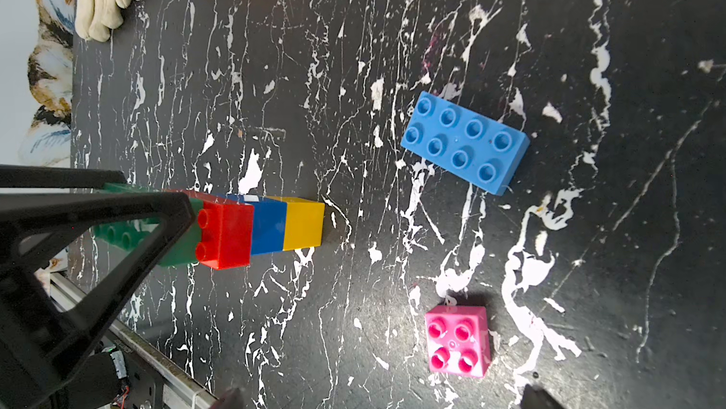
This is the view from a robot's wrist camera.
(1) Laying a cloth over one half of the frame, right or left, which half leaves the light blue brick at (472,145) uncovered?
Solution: left
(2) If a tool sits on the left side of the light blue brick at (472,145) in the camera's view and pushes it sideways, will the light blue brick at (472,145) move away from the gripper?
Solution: yes
